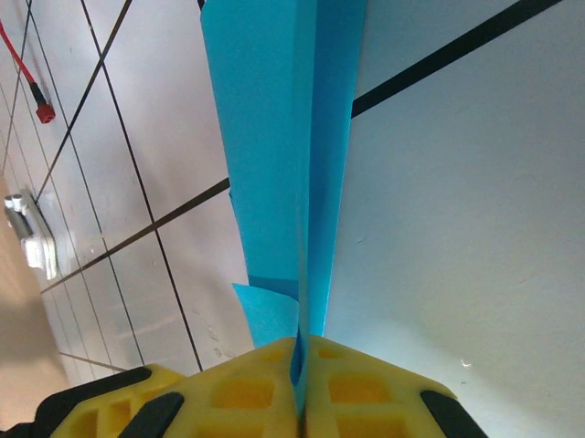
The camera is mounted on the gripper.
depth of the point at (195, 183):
16.2 cm.
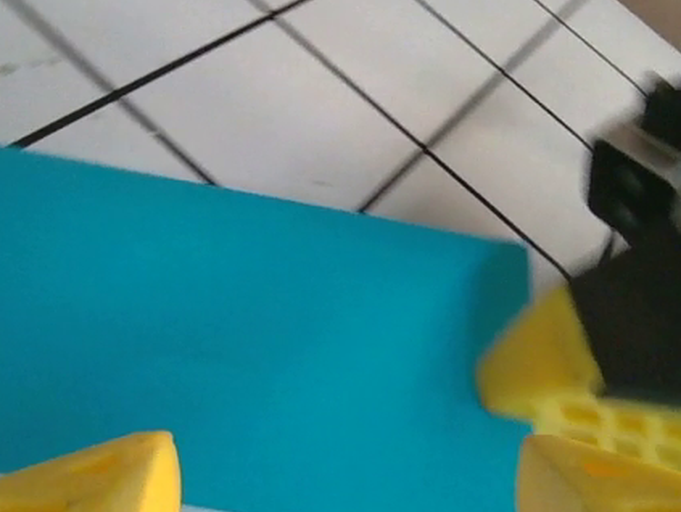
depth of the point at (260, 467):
18.5 cm.
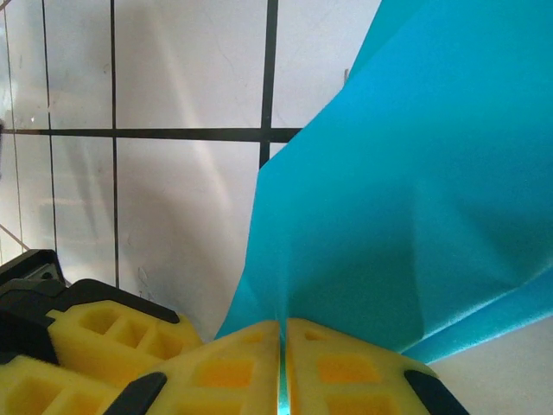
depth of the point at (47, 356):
10.5 cm.
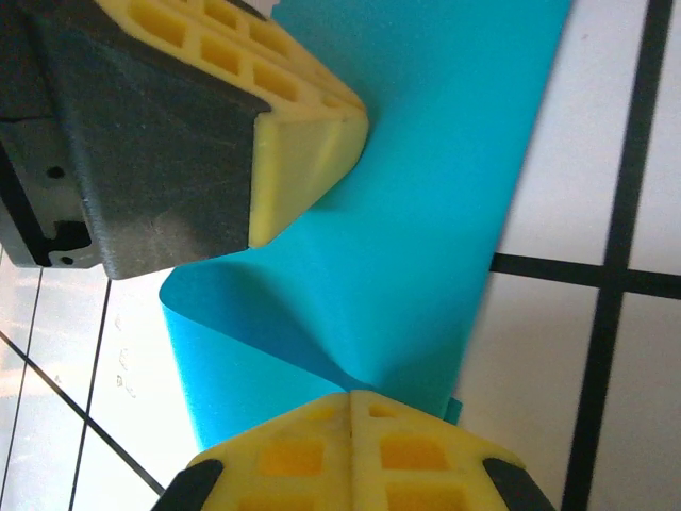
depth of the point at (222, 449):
6.7 cm.
